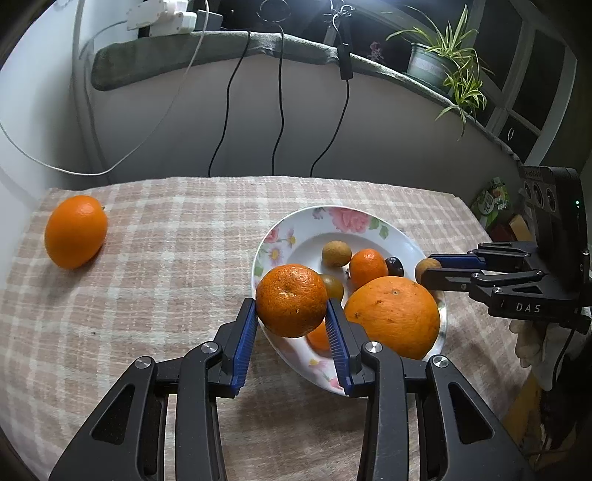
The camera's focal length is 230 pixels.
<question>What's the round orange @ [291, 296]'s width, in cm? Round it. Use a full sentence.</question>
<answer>The round orange @ [291, 296] has a width of 4 cm.</answer>
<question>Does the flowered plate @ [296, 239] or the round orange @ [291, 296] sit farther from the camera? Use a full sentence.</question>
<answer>From the camera's viewpoint, the farther of the flowered plate @ [296, 239] and the round orange @ [291, 296] is the flowered plate.</answer>
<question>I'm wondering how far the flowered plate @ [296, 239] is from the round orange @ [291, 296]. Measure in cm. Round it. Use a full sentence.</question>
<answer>The actual distance between the round orange @ [291, 296] and the flowered plate @ [296, 239] is close to 10 cm.</answer>
